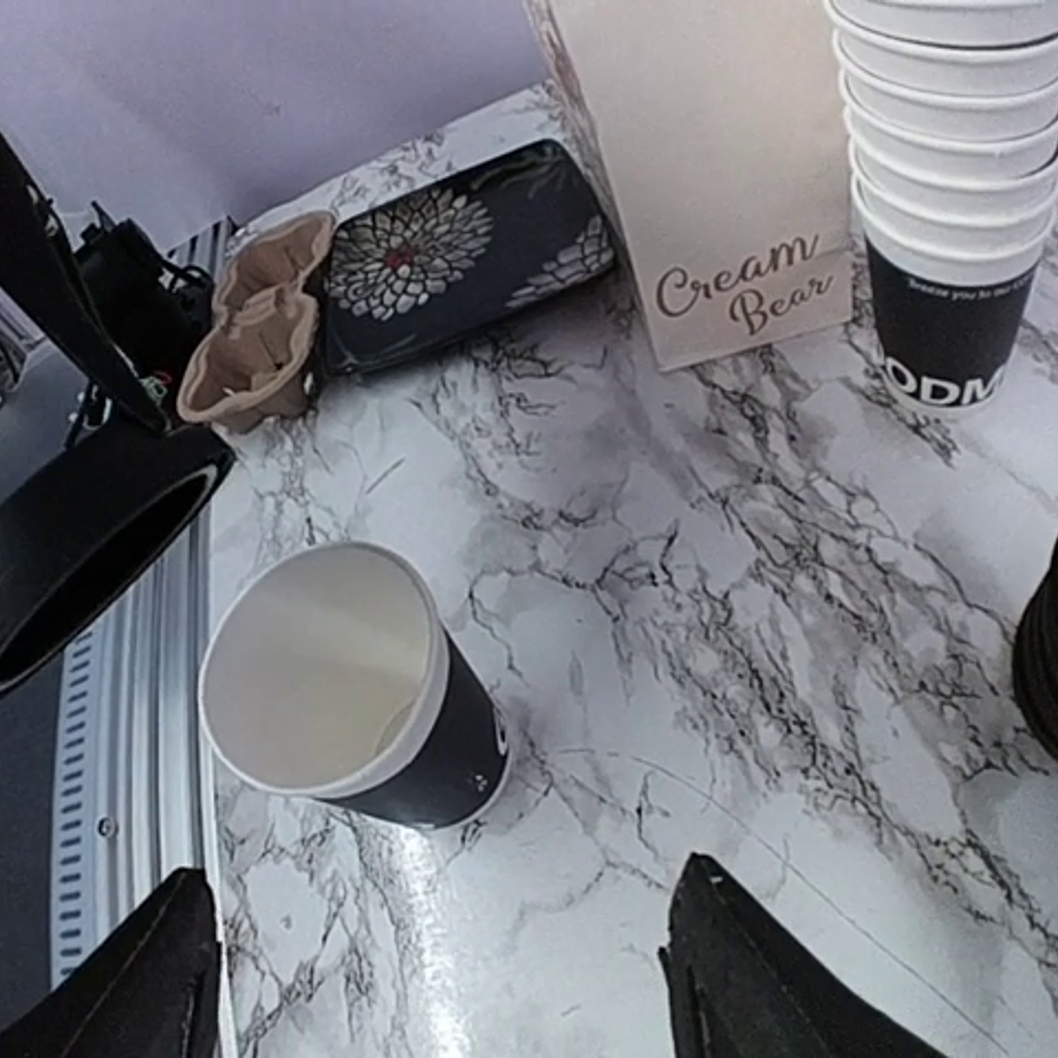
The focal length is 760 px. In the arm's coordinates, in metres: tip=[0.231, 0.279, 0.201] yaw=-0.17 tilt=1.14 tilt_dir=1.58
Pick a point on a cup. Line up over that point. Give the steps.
Cup: at (344, 699)
Where the gripper would land: (638, 964)
Offset right in the image: about -0.087 m
Offset up in the image: about 0.099 m
Image right, in the arm's axes = (cos(yaw), sin(yaw)) = (cos(-0.17), sin(-0.17)) = (0.986, -0.169)
Image up, in the arm's axes = (-sin(yaw), cos(yaw)) = (0.169, 0.986)
Move = offset right * image right + offset up * image up = -0.087 * (0.986, -0.169) + 0.099 * (0.169, 0.986) = (-0.069, 0.112) m
Target = tip + move = (0.231, 0.279) + (-0.069, 0.112) = (0.162, 0.391) m
Distance to move = sqrt((-0.069)^2 + 0.112^2) = 0.132 m
Lined up already (within 0.02 m)? 0.132 >= 0.02, so no
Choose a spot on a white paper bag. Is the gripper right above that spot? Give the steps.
White paper bag: at (702, 100)
Where the gripper would land: (638, 964)
Offset right in the image: about 0.101 m
Offset up in the image: about 0.275 m
Image right, in the arm's axes = (cos(yaw), sin(yaw)) = (cos(-0.17), sin(-0.17)) = (0.986, -0.169)
Image up, in the arm's axes = (-sin(yaw), cos(yaw)) = (0.169, 0.986)
Move = offset right * image right + offset up * image up = 0.101 * (0.986, -0.169) + 0.275 * (0.169, 0.986) = (0.146, 0.254) m
Target = tip + move = (0.231, 0.279) + (0.146, 0.254) = (0.377, 0.533) m
Distance to move = sqrt(0.146^2 + 0.254^2) = 0.293 m
Lined up (within 0.02 m)? 0.293 >= 0.02, so no
